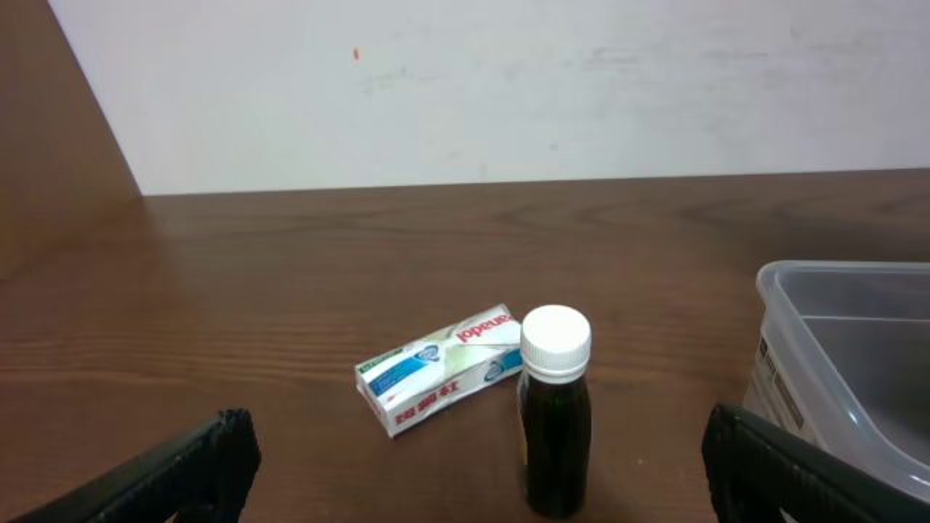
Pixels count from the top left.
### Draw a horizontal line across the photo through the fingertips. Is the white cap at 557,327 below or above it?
above

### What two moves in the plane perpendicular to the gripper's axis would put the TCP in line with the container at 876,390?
right by 24.2 cm / down by 11.8 cm

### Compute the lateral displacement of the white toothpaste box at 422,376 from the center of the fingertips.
left by 2.8 cm

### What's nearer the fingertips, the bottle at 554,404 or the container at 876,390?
the bottle

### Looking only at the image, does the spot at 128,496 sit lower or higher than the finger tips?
lower

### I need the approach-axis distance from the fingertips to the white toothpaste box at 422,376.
15.7 cm

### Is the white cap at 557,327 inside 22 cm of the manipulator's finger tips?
yes

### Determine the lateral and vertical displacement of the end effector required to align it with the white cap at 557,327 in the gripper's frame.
right by 3.8 cm / down by 3.9 cm

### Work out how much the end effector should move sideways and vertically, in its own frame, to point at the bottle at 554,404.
right by 3.7 cm / down by 7.0 cm

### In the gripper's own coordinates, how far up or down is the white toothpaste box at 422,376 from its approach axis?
down by 11.7 cm

